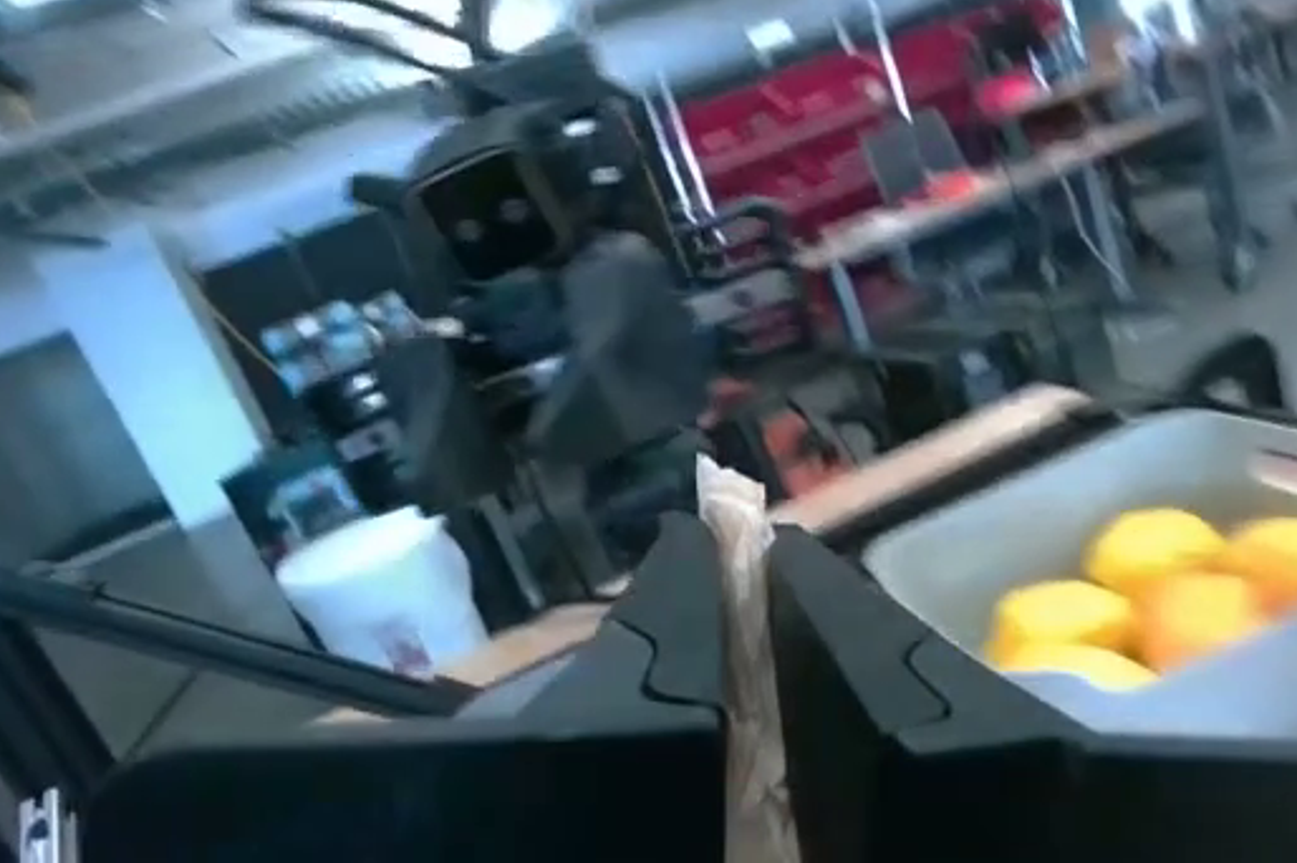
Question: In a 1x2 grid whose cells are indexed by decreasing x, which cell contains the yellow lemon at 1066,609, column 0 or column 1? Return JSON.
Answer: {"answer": "column 0"}

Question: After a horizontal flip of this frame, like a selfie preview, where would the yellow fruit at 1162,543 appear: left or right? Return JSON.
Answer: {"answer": "left"}

